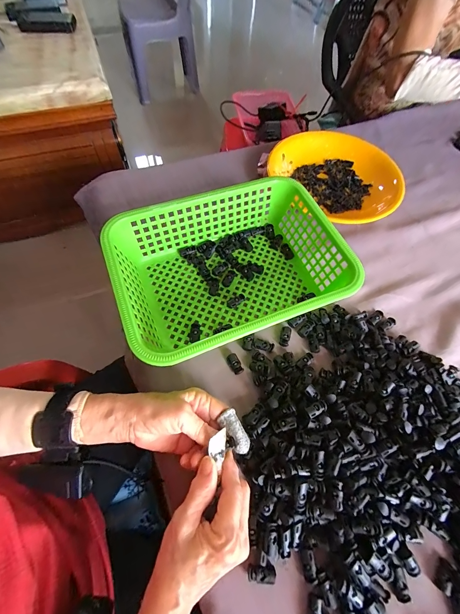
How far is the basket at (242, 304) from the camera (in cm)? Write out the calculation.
Endpoints: (124, 334), (357, 256)
Physical size ≈ 34.3 cm
Size in the image = √((357 − 124)² + (334 − 256)²) = 246 px
Focal length ≈ 270 px
Distance from the camera = focal length × physical size / size in the image = 270 × 34.3 / 246 = 37.6 cm
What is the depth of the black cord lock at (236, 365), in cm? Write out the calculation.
Endpoints: (228, 354), (240, 373)
Physical size ≈ 2.9 cm
Size in the image = √((240 − 228)² + (373 − 354)²) = 22 px
Distance from the camera = focal length × physical size / size in the image = 270 × 2.9 / 22 = 35.6 cm
